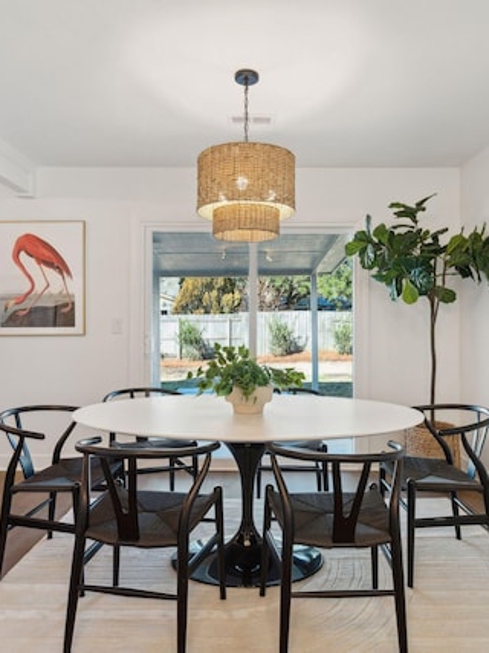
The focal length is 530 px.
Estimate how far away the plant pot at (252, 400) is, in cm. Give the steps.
Endpoints: (225, 399), (272, 397)
Actual size ≈ 21.5 cm
Size in the image = sqrt((272 - 225)^2 + (399 - 397)^2) = 47 px
Depth = focal length * actual size / size in the image = 530 * 21.5 / 47 = 242.4 cm
